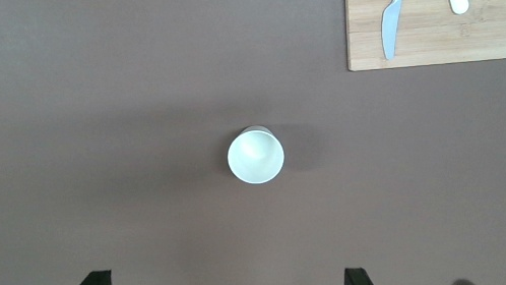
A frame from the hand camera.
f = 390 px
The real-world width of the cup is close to 0.076 m.
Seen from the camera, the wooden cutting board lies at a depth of 0.563 m.
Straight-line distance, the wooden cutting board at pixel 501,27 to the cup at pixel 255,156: 0.401 m.
